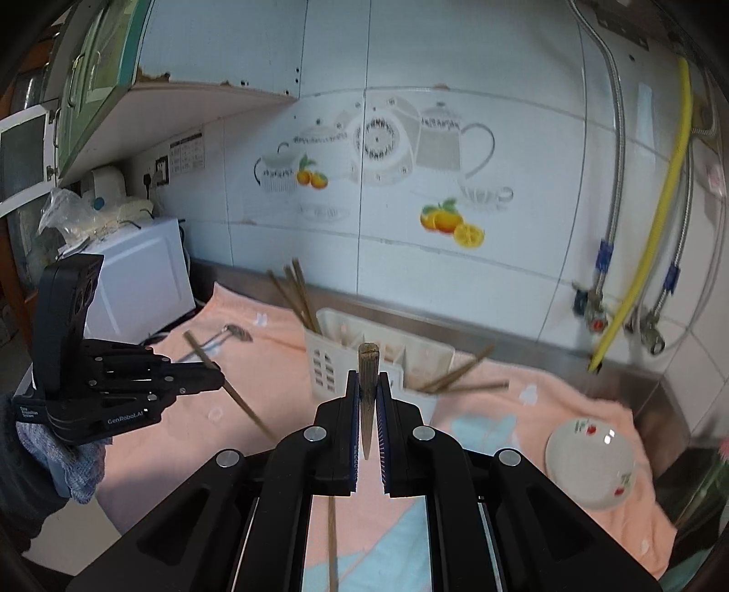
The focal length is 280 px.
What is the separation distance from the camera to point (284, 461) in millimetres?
62

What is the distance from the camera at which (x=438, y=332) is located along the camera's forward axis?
44.6cm

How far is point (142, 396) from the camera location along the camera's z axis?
0.429 ft

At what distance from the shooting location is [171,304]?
563mm

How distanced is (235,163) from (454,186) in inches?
17.09

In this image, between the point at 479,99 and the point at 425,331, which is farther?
the point at 425,331

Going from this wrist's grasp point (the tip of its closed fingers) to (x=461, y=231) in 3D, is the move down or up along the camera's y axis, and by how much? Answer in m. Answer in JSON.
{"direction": "up", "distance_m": 0.152}

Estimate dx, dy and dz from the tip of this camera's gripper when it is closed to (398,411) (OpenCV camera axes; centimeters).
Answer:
(1.1, -0.2, -3.8)

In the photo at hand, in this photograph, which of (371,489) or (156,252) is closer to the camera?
(371,489)

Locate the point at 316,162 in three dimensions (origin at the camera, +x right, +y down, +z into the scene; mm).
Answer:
(-79, -247, 420)

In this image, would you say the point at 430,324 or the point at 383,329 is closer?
the point at 383,329

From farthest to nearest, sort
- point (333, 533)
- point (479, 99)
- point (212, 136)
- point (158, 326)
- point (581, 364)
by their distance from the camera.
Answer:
point (158, 326)
point (212, 136)
point (581, 364)
point (479, 99)
point (333, 533)

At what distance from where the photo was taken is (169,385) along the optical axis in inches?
6.23

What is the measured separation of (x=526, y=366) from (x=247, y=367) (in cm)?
49.1

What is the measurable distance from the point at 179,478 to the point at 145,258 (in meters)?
0.451

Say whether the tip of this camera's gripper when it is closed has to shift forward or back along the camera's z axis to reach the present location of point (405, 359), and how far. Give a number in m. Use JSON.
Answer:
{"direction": "forward", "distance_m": 0.243}

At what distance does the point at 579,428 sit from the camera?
0.334m

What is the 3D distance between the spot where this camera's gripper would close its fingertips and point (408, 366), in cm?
25.6

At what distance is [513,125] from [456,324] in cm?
32.1

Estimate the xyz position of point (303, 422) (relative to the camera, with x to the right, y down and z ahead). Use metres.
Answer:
(-0.091, 0.170, 0.392)

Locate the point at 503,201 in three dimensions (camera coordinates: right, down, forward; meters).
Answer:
(0.195, -0.151, 0.337)

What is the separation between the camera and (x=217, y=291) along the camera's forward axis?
0.623 metres

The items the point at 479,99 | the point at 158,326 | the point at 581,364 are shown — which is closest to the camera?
the point at 479,99

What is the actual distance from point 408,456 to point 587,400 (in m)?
0.475

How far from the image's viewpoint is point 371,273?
1.571ft

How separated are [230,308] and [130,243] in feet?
0.950

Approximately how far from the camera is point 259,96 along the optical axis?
0.319 metres
